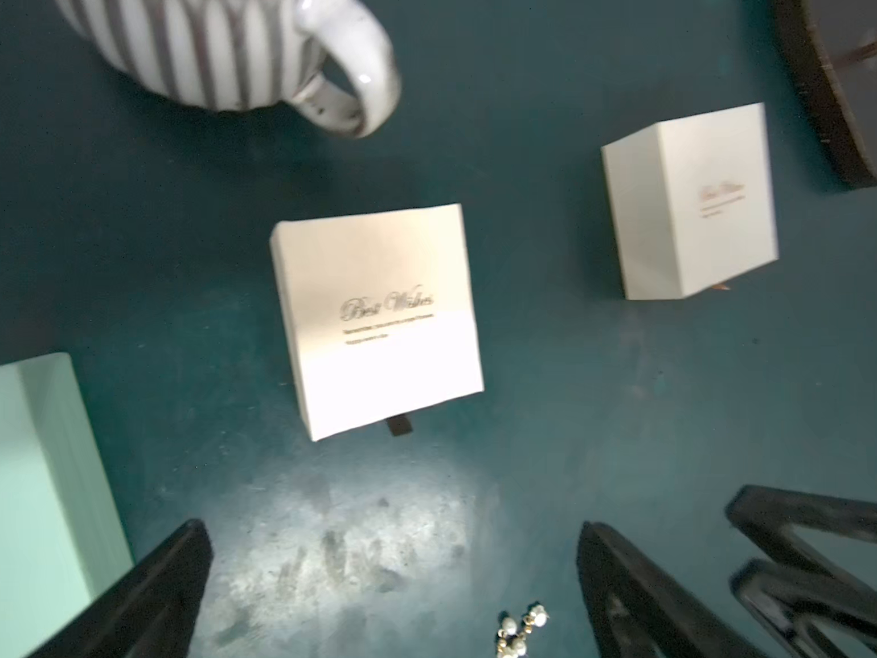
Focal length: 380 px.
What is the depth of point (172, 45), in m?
0.109
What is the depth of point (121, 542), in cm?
15.3
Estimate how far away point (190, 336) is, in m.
0.162
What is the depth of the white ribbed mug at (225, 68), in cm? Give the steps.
Real size ~ 9.0 cm
Edges: (118, 68), (396, 68)
Apparent size = 396 - 118 = 278 px
Depth = focal length * real size / apparent size = 380 * 9.0 / 278 = 12.3 cm
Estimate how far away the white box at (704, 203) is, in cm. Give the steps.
Real size ~ 9.5 cm
Edges: (613, 218), (771, 192)
Apparent size = sqrt((771 - 613)**2 + (218 - 192)**2) = 160 px
Depth = focal length * real size / apparent size = 380 * 9.5 / 160 = 22.6 cm
